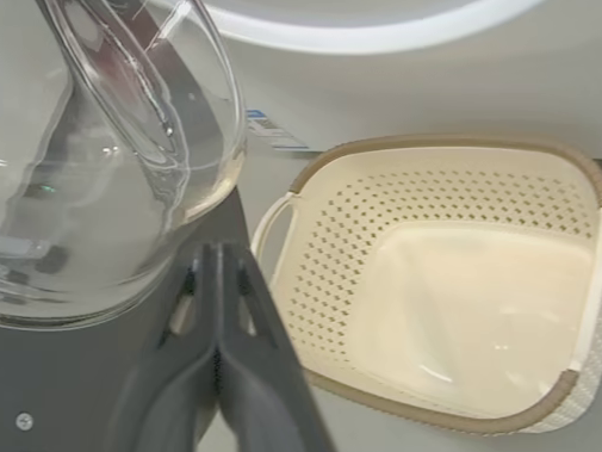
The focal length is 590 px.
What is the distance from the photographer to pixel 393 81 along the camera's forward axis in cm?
52.2

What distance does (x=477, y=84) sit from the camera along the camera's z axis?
1.619 ft

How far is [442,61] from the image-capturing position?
1.563ft

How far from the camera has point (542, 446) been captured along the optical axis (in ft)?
1.65

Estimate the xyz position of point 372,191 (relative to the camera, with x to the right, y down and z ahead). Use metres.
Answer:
(0.068, -0.035, 0.612)

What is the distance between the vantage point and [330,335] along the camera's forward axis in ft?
2.02

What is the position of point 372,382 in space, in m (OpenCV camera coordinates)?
(0.065, 0.147, 0.566)

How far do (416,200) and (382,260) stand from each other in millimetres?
82

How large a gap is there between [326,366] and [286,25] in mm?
314

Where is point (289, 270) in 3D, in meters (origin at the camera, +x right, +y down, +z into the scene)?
(-0.014, 0.043, 0.585)

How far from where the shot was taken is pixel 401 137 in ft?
1.81

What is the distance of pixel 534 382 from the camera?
51.8 centimetres

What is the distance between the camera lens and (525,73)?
46.4cm

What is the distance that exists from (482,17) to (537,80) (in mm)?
73

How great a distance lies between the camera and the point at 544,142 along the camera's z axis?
45.6cm

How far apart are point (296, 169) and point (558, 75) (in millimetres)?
387
